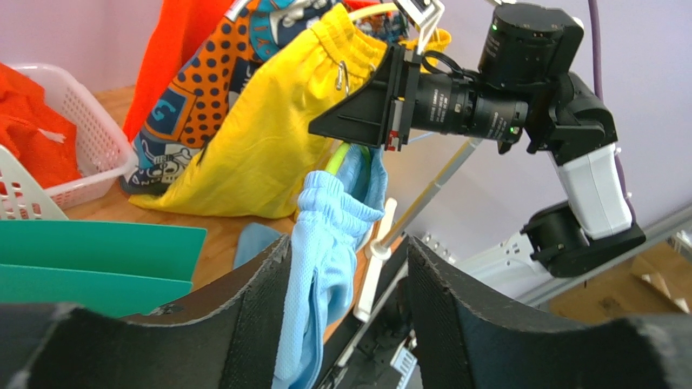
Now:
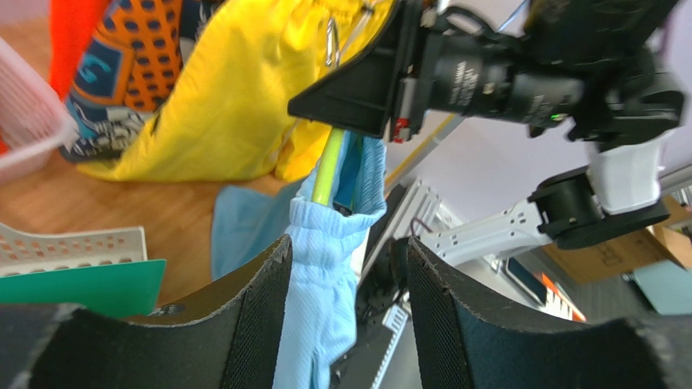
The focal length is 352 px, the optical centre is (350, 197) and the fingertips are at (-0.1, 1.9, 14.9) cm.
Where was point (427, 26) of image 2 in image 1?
[408, 60]
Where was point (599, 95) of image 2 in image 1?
[543, 114]
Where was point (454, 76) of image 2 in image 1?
[431, 98]
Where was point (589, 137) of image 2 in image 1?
[541, 147]
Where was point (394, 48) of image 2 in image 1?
[387, 80]
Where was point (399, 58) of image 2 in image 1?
[390, 86]
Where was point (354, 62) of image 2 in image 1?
[358, 91]
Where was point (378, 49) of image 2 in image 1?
[375, 81]
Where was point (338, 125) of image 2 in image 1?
[346, 139]
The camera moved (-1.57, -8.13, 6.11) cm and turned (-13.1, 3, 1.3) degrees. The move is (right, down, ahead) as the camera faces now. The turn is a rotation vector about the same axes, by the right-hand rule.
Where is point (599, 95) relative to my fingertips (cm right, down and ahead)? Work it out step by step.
Match in image 1: (543, 114)
Lens distortion: small
Corrected for the turn = (543, 114) rotated by (13.1, -3, -1.3) degrees = (532, 22)
Shift in y = 22 - 95 = -73 px
Pixels from centre = 22 - 197 = -175 px
Depth = (focal length * move down - pixels from centre * move ahead) / shift = (352 * (-8.13) - (-175) * 6.11) / (-73) = (-2861.76 - (-1069.25)) / (-73) = -1792.51 / (-73) = 24.6 cm
Right of the camera ≈ 17.7 cm
Down from the camera ≈ -7.2 cm
From the fingertips = (right, down, depth) - fingertips = (17.7, -7.2, 24.6) - (-0.1, 1.9, 14.9) = (17.8, -9.1, 9.7) cm
Would the fingertips close on that exact spot? no
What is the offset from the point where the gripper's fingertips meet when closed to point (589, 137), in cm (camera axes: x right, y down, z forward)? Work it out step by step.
Match in image 1: (541, 147)
Lens distortion: small
Corrected for the turn = (541, 147) rotated by (13.1, -3, -1.3) degrees = (527, 59)
Shift in y = 59 - 137 = -78 px
Pixels from centre = 59 - 197 = -138 px
Depth = (focal length * move down - pixels from centre * move ahead) / shift = (352 * (-8.13) - (-138) * 6.11) / (-78) = (-2861.76 - (-843.18)) / (-78) = -2018.58 / (-78) = 25.9 cm
Right of the camera = (x - centre x) * depth / focal length = (589 - 350) * 25.9 / 352 = 17.6 cm
Down from the camera = (y - centre y) * depth / focal length = (137 - 197) * 25.9 / 352 = -4.4 cm
From the fingertips = (right, down, depth) - fingertips = (17.6, -4.4, 25.9) - (-0.1, 1.9, 14.9) = (17.7, -6.3, 11.0) cm
Would the fingertips close on that exact spot? no
